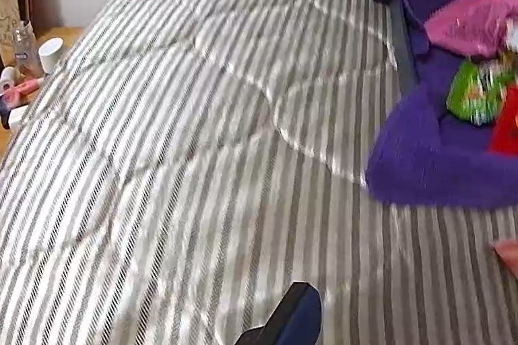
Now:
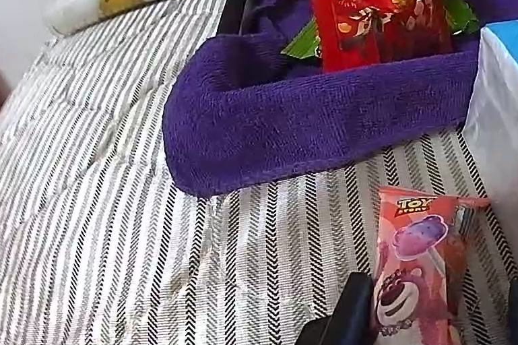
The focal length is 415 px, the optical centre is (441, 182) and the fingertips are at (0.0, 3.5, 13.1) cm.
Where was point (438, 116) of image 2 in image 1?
out of view
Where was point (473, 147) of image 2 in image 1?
out of view
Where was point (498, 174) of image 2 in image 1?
out of view
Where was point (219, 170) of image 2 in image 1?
[414, 192]
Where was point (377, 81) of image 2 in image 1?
out of view
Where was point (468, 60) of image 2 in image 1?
out of view
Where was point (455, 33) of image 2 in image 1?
out of view
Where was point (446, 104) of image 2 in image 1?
out of view
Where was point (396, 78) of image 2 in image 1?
out of view
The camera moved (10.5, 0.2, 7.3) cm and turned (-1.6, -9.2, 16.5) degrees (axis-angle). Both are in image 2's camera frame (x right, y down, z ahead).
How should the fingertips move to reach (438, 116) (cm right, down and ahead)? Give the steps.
In image 1: out of view, so can't triangulate
Estimated depth ≈ 15.6 cm
Right of the camera = (x - centre x) · depth / focal length = (438 - 441) · 15.6 / 415 = -0.1 cm
Down from the camera = (y - centre y) · depth / focal length = (116 - 182) · 15.6 / 415 = -2.5 cm
From the fingertips = (right, down, depth) - fingertips = (-0.1, -2.5, 15.6) - (0.0, 3.5, 13.1) = (-0.1, -6.0, 2.5) cm
Would closing now pinch that exact spot? no
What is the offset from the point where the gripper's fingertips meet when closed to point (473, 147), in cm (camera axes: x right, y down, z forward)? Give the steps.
In image 1: out of view, so can't triangulate
Estimated depth ≈ 15.8 cm
Right of the camera = (x - centre x) · depth / focal length = (473 - 441) · 15.8 / 415 = 1.2 cm
Down from the camera = (y - centre y) · depth / focal length = (147 - 182) · 15.8 / 415 = -1.3 cm
From the fingertips = (right, down, depth) - fingertips = (1.2, -1.3, 15.8) - (0.0, 3.5, 13.1) = (1.2, -4.8, 2.7) cm
Would closing now pinch that exact spot? no
